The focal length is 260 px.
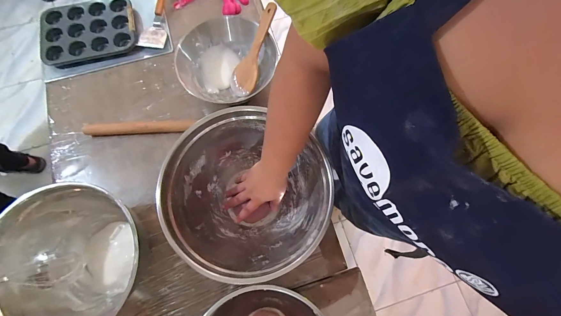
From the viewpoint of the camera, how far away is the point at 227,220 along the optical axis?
601mm

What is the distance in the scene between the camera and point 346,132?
235 millimetres

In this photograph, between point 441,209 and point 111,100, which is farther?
point 111,100

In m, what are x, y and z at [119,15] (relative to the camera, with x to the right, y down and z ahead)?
(-0.452, -0.400, 0.718)

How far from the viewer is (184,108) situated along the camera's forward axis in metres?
0.679

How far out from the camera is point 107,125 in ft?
2.056

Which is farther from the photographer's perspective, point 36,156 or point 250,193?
point 36,156

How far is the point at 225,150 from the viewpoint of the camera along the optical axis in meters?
0.597

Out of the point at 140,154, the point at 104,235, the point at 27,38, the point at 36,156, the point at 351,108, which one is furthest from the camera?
the point at 27,38

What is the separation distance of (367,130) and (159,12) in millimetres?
779

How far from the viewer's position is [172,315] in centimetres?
54.4

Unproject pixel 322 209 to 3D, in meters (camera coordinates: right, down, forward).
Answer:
(0.080, 0.099, 0.485)

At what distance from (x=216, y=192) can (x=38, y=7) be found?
183.9cm

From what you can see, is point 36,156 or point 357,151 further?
point 36,156

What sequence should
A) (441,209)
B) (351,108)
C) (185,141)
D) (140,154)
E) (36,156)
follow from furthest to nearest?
1. (36,156)
2. (140,154)
3. (185,141)
4. (351,108)
5. (441,209)

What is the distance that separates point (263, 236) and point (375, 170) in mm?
417

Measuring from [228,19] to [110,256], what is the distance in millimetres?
617

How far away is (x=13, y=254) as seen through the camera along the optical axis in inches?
16.92

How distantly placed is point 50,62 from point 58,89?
7.6 centimetres

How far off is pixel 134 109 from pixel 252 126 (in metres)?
0.351

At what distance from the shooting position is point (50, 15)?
71.0 centimetres

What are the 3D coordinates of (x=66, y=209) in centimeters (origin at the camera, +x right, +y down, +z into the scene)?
(-41.2, 9.8, 49.2)

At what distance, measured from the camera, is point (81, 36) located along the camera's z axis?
70.0cm
